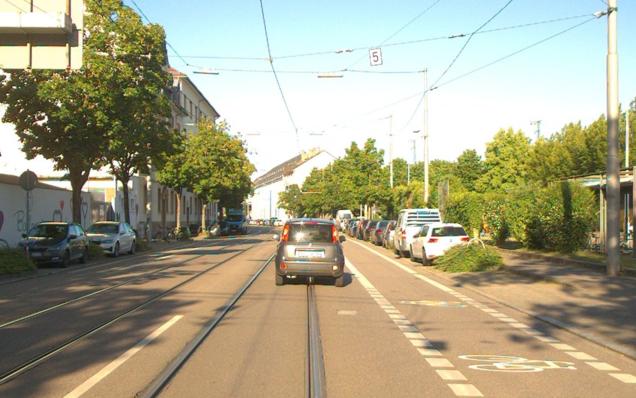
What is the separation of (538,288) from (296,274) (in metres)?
5.49

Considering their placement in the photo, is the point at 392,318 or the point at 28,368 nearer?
the point at 28,368

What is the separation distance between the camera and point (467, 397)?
6957 millimetres

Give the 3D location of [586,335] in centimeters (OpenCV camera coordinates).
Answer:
(386, 187, 1127)

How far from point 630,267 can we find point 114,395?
15.8 metres

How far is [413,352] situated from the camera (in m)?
9.24

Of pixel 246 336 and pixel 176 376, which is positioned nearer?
pixel 176 376

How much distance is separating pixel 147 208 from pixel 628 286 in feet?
154

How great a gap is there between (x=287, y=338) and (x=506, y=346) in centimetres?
279

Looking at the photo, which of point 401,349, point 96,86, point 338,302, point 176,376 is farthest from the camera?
point 96,86

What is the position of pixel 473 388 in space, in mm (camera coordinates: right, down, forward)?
(1460, 1696, 7348)

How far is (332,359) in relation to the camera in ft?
28.3

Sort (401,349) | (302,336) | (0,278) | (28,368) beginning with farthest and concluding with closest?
(0,278) → (302,336) → (401,349) → (28,368)

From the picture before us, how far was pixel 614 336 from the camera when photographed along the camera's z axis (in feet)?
35.4

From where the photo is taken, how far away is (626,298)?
598 inches

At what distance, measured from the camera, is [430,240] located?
1109 inches

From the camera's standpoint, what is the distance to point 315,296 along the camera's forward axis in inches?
610

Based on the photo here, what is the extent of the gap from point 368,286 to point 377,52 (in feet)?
18.6

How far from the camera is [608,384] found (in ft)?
25.1

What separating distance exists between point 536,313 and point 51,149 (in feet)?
75.0

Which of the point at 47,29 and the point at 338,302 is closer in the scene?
the point at 338,302

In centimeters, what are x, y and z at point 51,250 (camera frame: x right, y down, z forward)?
(-898, 166, 2655)

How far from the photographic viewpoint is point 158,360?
8.56m
